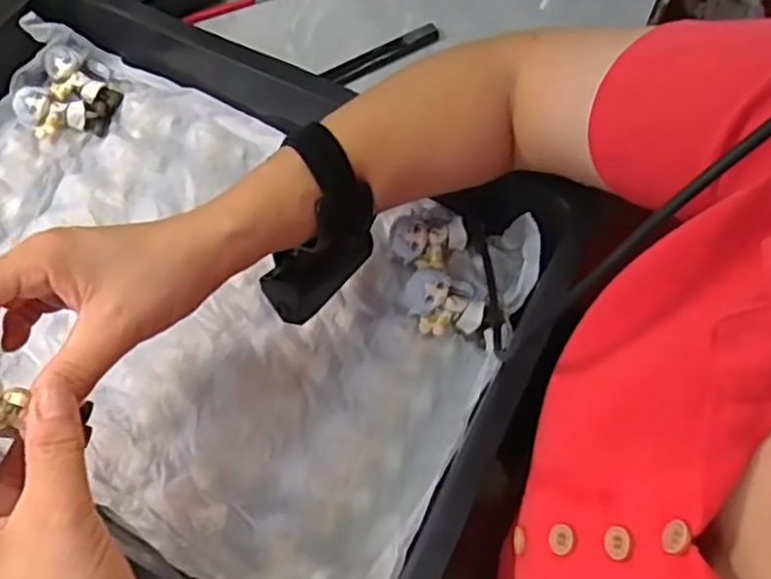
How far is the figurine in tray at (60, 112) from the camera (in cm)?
52.6
